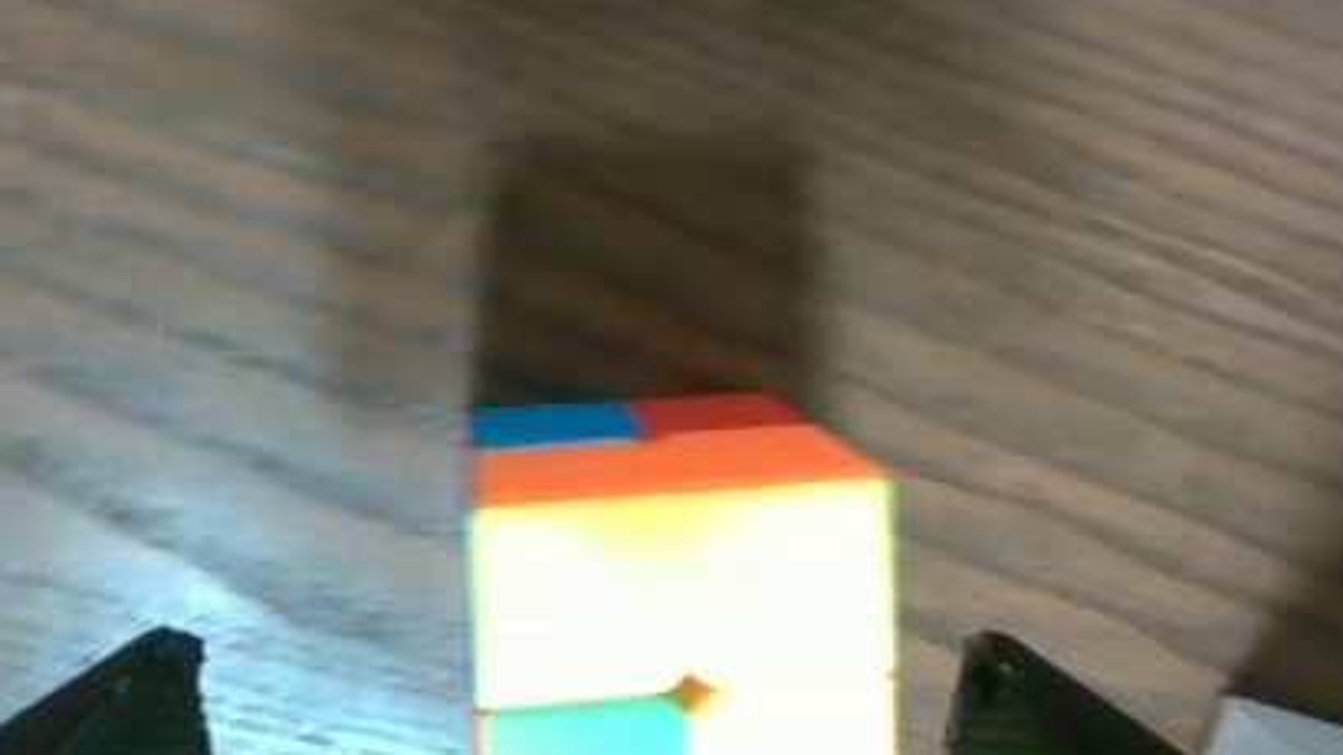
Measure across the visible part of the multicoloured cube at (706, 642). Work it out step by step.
Physical size: about 4.9 cm
Endpoints: (477, 655), (894, 632)
Size in the image = sqrt((894 - 477)^2 + (655 - 632)^2) = 418 px
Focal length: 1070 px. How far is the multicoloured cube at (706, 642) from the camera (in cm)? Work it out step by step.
Depth = focal length * physical size / size in the image = 1070 * 4.9 / 418 = 12.5 cm
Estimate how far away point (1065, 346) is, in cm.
17.8
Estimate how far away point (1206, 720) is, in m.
0.189
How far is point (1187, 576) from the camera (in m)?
0.185
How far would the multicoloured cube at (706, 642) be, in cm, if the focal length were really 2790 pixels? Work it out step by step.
Depth = focal length * physical size / size in the image = 2790 * 4.9 / 418 = 32.7 cm
